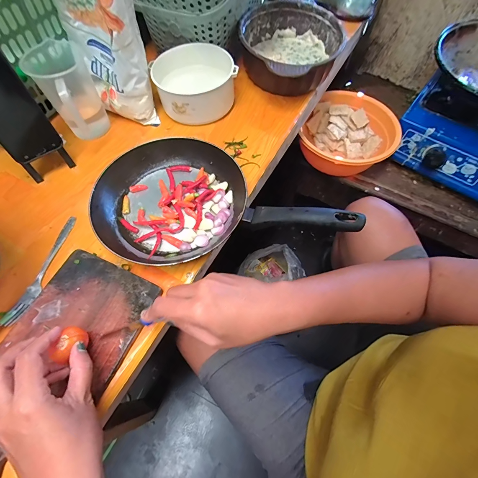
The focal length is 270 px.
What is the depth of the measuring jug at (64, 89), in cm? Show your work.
Edges: (37, 45), (108, 131)
Physical span ≈ 19.8 cm
Apparent span = √((108 - 37)² + (131 - 45)²) = 112 px
Depth = focal length × physical span / apparent span = 270 × 19.8 / 112 = 47.7 cm
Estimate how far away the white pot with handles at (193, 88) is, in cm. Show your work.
Edges: (149, 72), (238, 72)
Physical span ≈ 17.3 cm
Apparent span = 238 - 149 = 89 px
Depth = focal length × physical span / apparent span = 270 × 17.3 / 89 = 52.5 cm
